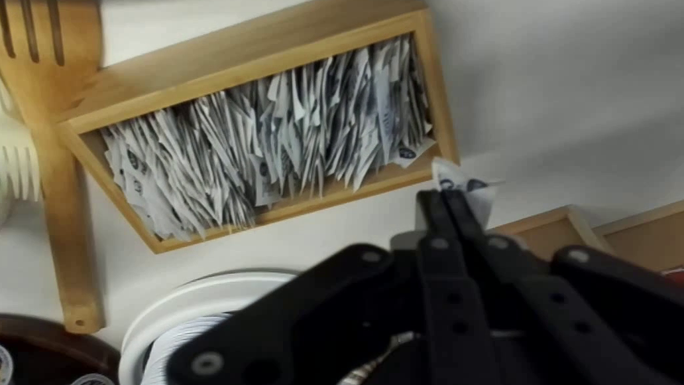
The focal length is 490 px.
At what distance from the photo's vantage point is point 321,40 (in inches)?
8.10

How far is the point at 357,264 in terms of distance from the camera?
0.118m

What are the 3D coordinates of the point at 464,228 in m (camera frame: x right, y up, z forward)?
(0.036, -0.011, 0.142)

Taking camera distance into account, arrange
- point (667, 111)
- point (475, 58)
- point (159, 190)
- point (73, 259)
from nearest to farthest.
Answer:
point (159, 190) < point (475, 58) < point (667, 111) < point (73, 259)

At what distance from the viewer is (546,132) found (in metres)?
0.316

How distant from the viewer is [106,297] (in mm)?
390

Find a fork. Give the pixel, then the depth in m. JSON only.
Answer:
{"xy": [11, 131], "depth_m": 0.287}

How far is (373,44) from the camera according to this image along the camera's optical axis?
0.727ft

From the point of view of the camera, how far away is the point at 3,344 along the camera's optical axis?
37.4 cm

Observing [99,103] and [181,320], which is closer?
[99,103]

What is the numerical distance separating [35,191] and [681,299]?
13.21 inches

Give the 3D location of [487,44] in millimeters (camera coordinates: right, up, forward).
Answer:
(84, 85, 276)

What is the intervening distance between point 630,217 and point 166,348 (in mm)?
368

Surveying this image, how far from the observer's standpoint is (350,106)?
22.8 cm

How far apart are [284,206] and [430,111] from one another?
0.091 metres

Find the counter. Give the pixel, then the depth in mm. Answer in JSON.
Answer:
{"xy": [559, 97], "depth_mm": 301}

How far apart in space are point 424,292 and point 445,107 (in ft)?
0.481

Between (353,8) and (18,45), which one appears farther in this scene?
(18,45)

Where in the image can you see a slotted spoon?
(59, 156)

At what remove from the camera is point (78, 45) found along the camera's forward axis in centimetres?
25.6
